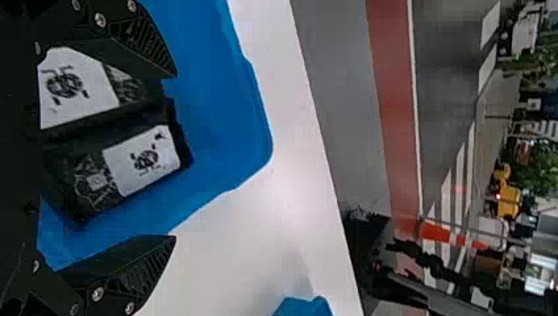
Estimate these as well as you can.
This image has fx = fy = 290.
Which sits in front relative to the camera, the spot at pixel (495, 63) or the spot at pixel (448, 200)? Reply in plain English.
Between the spot at pixel (495, 63) and the spot at pixel (448, 200), the one more in the foreground is the spot at pixel (448, 200).
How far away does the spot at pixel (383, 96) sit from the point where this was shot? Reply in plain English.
The spot at pixel (383, 96) is at a depth of 2.51 metres.
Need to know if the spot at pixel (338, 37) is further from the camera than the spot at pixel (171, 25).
Yes
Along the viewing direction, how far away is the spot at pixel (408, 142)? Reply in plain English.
The depth of the spot at pixel (408, 142) is 3.14 metres.
